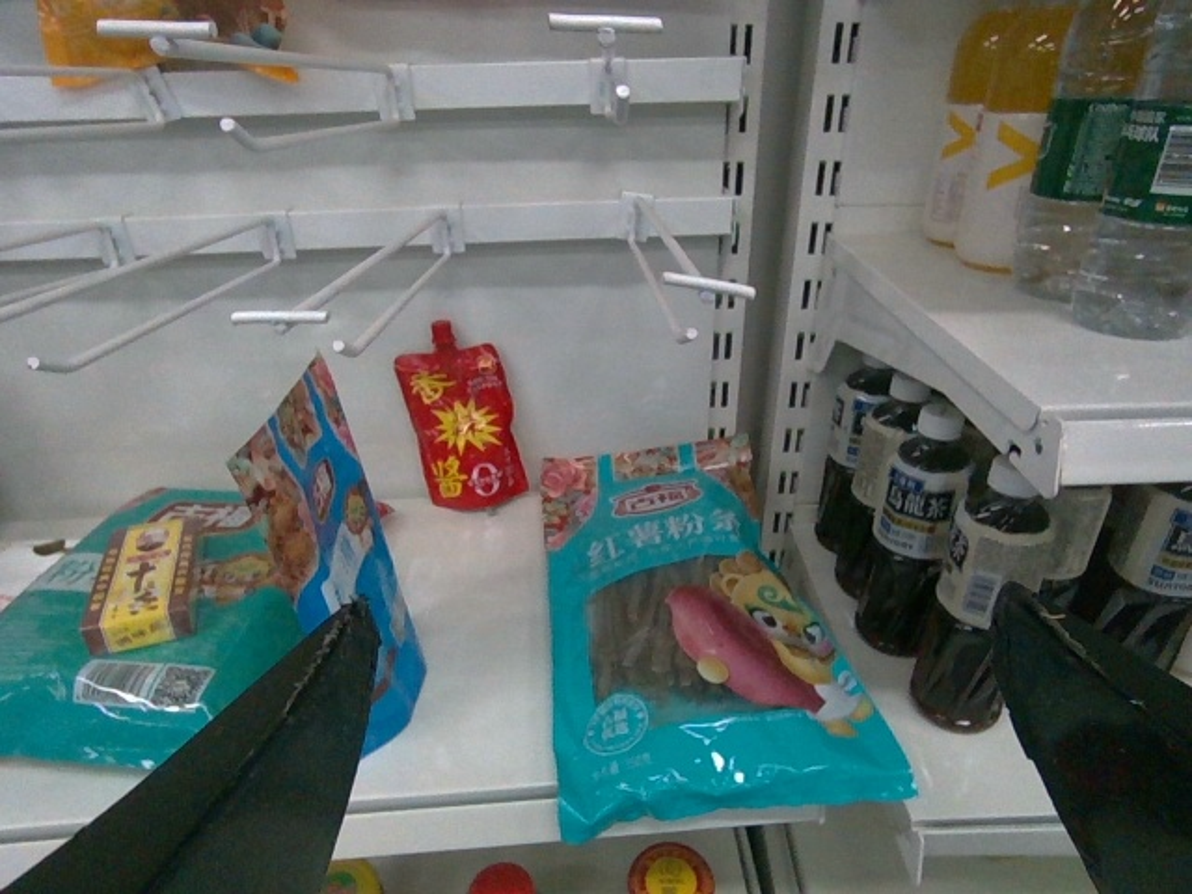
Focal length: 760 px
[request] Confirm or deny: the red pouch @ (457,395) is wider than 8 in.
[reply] No.
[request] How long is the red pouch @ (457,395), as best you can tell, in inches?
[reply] Probably 7.0 in.
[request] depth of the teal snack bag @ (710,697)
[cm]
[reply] Estimated at 45.3 cm.
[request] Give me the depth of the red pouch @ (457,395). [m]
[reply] Approximately 0.674 m.
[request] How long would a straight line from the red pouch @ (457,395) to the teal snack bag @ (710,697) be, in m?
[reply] roughly 0.359 m
